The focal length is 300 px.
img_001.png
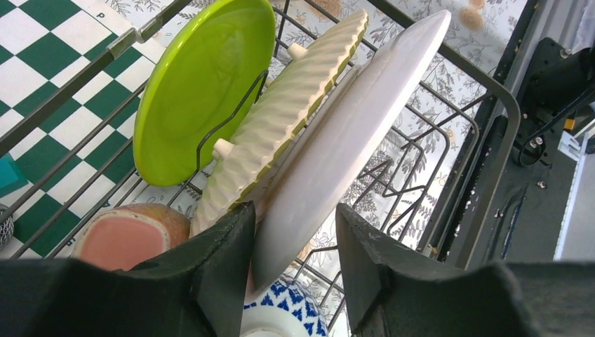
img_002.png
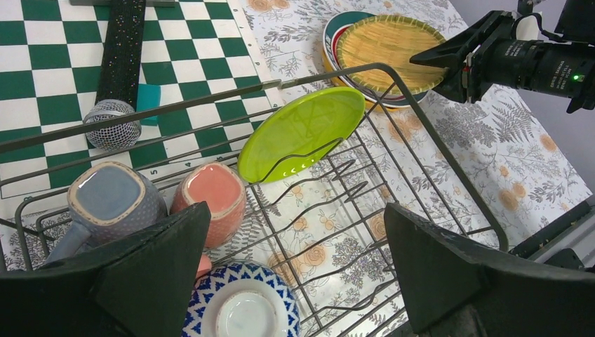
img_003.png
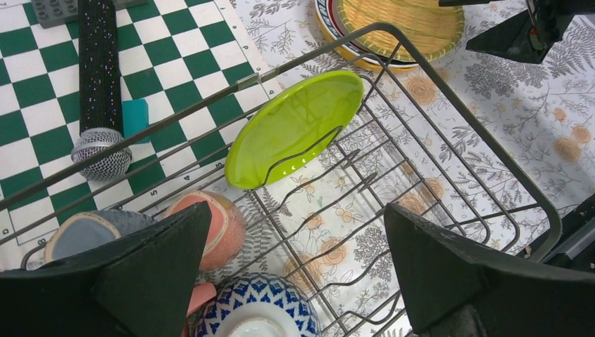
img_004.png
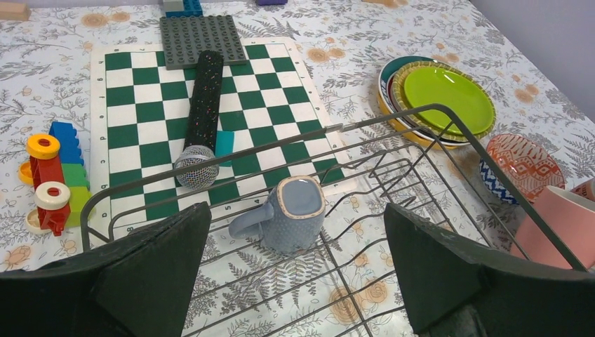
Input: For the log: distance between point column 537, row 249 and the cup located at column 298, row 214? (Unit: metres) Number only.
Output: 0.301
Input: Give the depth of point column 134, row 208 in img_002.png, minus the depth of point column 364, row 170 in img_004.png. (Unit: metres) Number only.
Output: -0.200
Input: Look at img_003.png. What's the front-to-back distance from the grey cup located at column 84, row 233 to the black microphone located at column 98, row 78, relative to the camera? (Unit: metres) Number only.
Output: 0.121
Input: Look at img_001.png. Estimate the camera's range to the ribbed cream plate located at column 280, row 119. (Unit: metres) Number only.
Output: 0.135
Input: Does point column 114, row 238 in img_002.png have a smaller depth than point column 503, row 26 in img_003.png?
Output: yep
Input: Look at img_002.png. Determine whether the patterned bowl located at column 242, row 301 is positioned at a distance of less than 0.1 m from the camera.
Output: nope
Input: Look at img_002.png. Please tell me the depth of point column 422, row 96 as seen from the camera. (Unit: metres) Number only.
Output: 0.480
